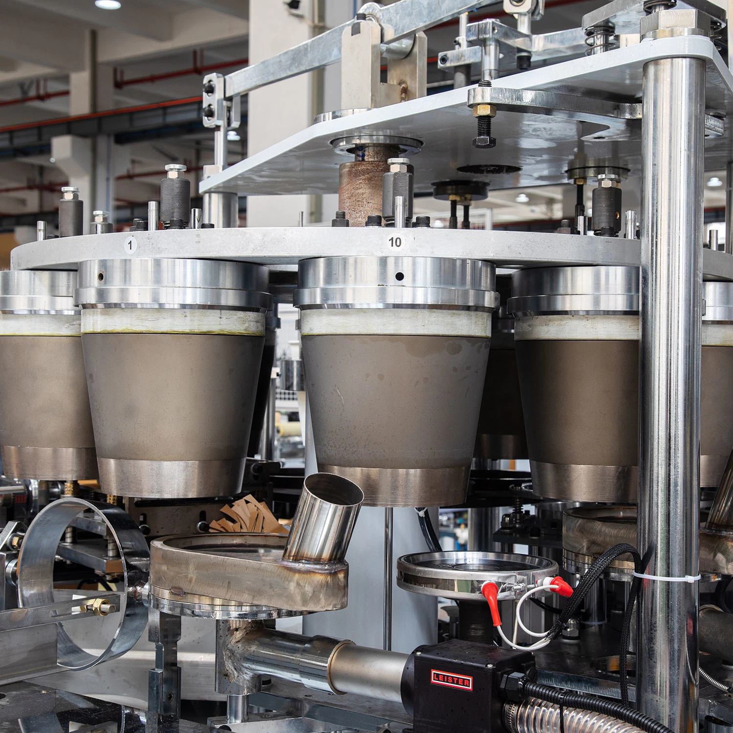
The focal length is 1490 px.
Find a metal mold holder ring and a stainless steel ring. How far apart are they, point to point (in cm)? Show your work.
Metal mold holder ring: at (44, 574), depth ≈ 157.5 cm
Stainless steel ring: at (396, 283), depth ≈ 130.1 cm
Gap across the image ≈ 47.0 cm
Depth gap = 157.5 - 130.1 = 27.4 cm
Distance = sqrt(gap across the image^2 + depth gap^2) = sqrt(47.0^2 + 27.4^2) = 54.4 cm
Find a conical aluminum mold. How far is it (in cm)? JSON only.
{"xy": [397, 371], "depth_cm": 130.7}
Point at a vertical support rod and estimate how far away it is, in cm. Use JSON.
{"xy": [388, 580], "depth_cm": 153.7}
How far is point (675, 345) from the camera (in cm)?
122.3
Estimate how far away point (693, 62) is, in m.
1.232
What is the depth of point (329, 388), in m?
1.338
